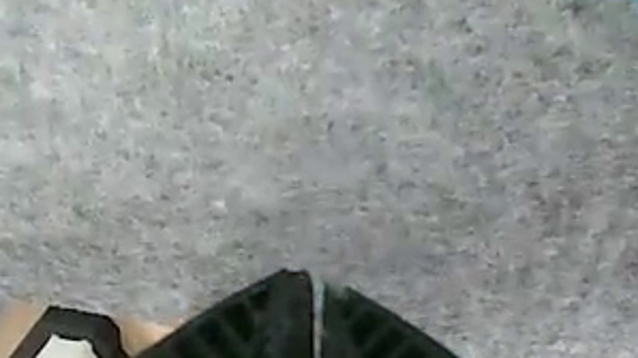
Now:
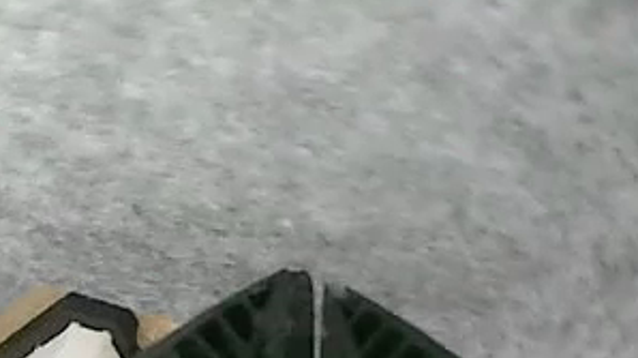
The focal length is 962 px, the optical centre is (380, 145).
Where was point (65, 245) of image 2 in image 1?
[25, 258]
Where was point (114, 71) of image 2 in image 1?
[20, 73]
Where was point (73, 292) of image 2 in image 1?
[50, 306]
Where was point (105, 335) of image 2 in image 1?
[85, 344]
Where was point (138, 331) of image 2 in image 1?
[120, 337]
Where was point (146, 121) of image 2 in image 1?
[62, 119]
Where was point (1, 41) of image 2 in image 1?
out of view
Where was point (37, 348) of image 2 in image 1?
out of view
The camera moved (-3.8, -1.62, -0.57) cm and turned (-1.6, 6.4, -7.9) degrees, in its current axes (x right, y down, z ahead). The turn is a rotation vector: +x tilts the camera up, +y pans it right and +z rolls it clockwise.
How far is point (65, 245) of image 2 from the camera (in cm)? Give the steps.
In image 1: (25, 258)
Lens distortion: small
With the camera's turn undone = (25, 258) rotated by (1.6, -6.4, 7.9) degrees = (-113, 176)
Disparity in x = -113 - 65 = -178 px
Pixels from centre = -113 - 380 = -493 px
Depth = (focal length × move right - pixels from centre × move ahead) / disparity = (962 × (-3.8) - (-493) × (-0.57)) / (-178) = (-3655.6 - 281.01) / (-178) = -3936.61 / (-178) = 22.1 cm
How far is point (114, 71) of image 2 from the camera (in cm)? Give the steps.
In image 1: (20, 73)
Lens distortion: small
With the camera's turn undone = (20, 73) rotated by (1.6, -6.4, 7.9) degrees = (-93, -17)
Disparity in x = -93 - 114 = -207 px
Pixels from centre = -93 - 380 = -473 px
Depth = (focal length × move right - pixels from centre × move ahead) / disparity = (962 × (-3.8) - (-473) × (-0.57)) / (-207) = (-3655.6 - 269.61) / (-207) = -3925.21 / (-207) = 19.0 cm
